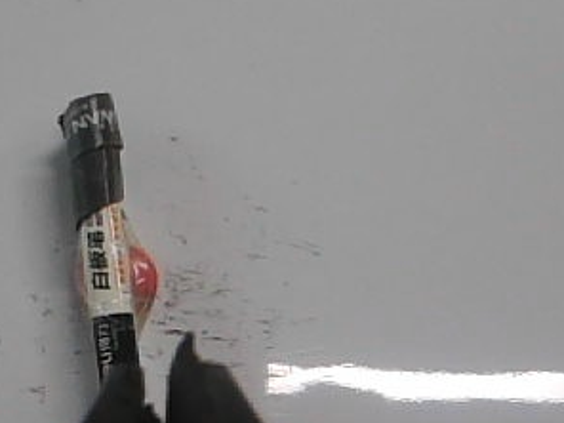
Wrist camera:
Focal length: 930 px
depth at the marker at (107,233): 31.9 centimetres
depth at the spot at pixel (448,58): 37.2 centimetres
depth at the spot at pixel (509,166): 36.3 centimetres
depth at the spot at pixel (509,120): 36.8 centimetres
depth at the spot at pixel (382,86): 36.7 centimetres
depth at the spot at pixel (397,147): 36.2 centimetres
